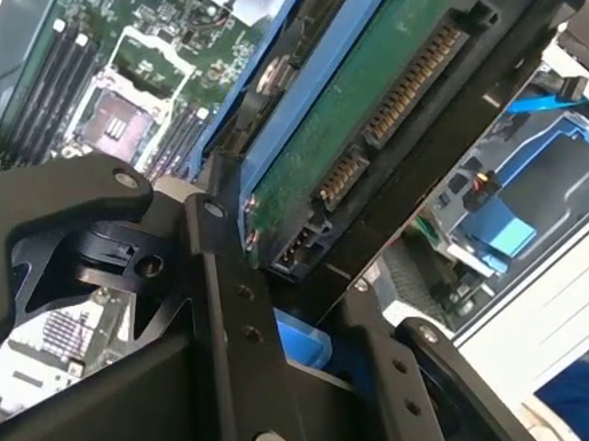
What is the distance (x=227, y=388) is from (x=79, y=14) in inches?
17.67

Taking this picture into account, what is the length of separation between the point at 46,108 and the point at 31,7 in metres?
0.112

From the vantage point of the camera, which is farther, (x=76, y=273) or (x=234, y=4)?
(x=234, y=4)

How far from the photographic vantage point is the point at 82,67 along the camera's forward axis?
45.2 centimetres

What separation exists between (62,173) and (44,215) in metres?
0.015

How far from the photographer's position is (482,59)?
9.7cm

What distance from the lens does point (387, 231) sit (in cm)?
11.1

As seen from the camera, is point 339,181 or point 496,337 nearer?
point 339,181

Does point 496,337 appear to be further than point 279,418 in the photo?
Yes

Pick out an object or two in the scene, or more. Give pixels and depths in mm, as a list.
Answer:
- disk (378, 99): 104 mm

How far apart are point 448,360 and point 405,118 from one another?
5.2 centimetres

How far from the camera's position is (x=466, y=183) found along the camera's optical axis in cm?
40.3

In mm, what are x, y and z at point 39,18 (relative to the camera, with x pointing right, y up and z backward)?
(-212, 168, -418)

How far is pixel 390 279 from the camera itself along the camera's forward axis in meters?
0.428

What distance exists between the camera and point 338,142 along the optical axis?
0.363 ft

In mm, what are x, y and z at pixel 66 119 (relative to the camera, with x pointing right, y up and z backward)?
(-213, 94, -474)

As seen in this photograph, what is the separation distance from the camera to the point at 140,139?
1.598ft

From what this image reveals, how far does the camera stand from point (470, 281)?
0.435 metres
